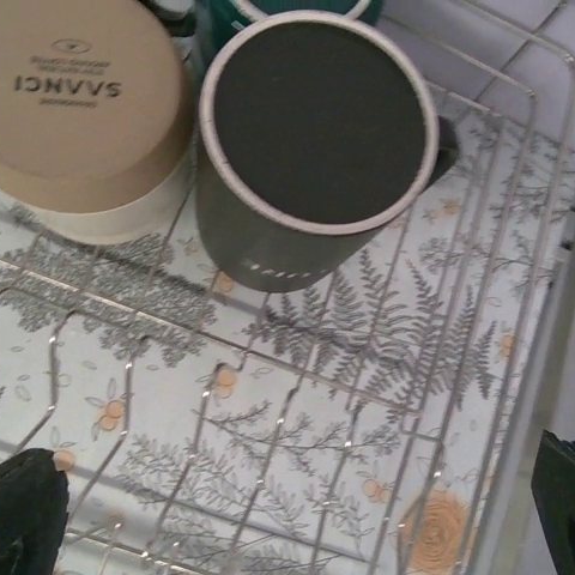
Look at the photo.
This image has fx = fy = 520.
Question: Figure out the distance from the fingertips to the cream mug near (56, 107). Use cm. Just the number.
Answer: 16.5

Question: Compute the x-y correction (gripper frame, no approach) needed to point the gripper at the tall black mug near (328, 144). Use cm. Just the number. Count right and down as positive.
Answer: 0.5, -4.2

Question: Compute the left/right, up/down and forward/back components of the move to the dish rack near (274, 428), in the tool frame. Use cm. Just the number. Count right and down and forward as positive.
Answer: -2.1, 12.2, 15.7

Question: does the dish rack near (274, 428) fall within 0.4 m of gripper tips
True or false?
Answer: True.

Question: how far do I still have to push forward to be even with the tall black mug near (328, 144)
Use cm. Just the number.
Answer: 10.6

